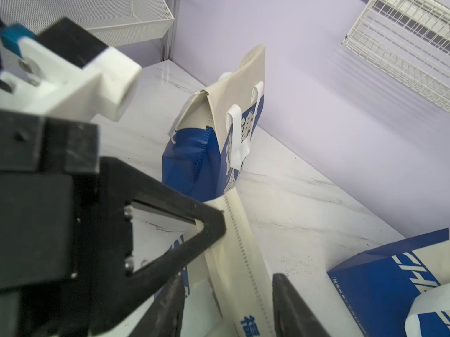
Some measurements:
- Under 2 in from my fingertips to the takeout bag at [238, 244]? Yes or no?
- Yes.
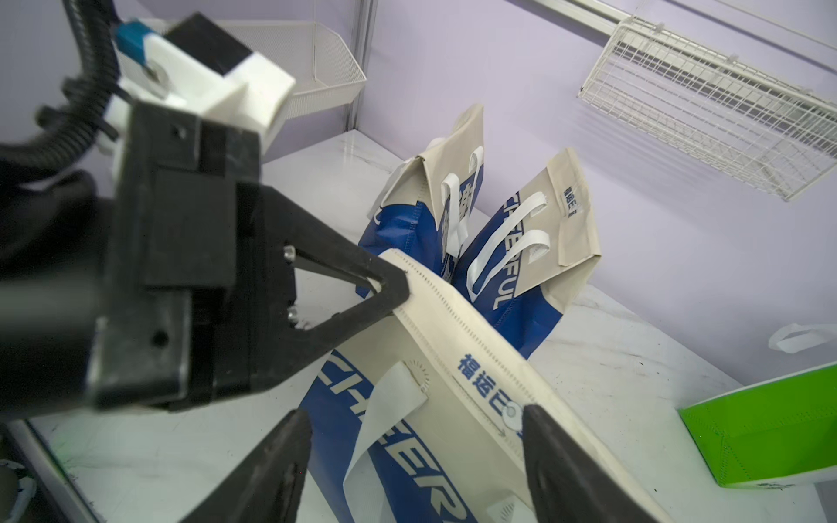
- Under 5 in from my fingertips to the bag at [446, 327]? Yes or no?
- Yes.
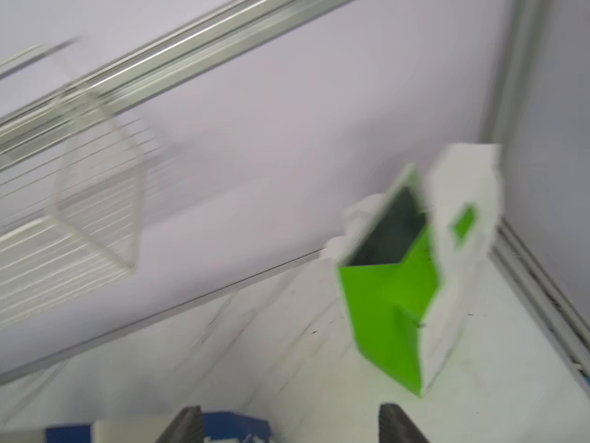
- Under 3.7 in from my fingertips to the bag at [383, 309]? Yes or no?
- No.
